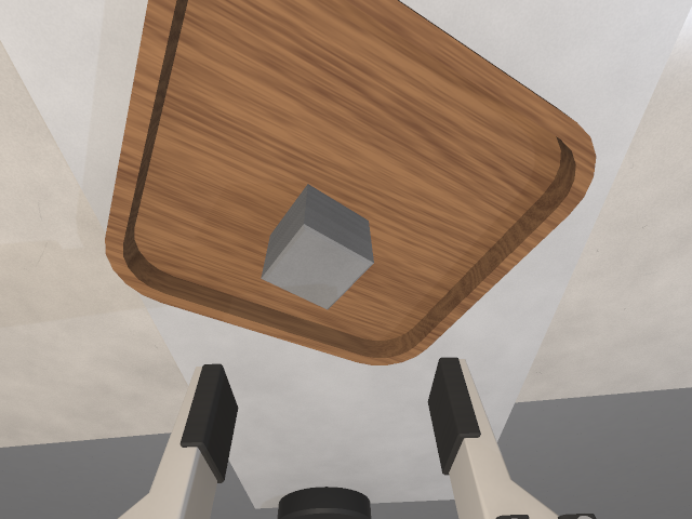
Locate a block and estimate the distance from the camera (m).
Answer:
(318, 249), 0.133 m

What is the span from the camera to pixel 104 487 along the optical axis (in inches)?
79.12

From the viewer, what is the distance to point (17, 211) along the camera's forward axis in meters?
0.16

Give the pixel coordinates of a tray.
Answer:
(347, 136)

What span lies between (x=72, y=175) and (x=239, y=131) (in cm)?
7.1

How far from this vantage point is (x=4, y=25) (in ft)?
0.38

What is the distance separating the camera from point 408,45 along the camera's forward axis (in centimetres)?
12.1

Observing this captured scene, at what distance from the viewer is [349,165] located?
5.75 inches

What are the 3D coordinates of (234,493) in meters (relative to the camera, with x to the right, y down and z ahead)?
(-0.615, 1.286, 2.111)

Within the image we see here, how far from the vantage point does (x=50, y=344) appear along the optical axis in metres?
0.21

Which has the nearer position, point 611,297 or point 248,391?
point 611,297

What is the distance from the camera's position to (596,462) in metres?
1.98

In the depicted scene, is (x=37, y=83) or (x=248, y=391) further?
(x=248, y=391)

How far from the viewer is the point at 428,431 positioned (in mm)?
289

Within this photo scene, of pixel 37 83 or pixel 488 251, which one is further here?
pixel 488 251

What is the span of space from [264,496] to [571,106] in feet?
1.28

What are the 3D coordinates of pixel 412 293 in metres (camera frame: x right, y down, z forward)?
(0.033, 0.017, 0.191)

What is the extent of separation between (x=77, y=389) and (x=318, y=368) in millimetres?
155

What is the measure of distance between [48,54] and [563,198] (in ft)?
0.60
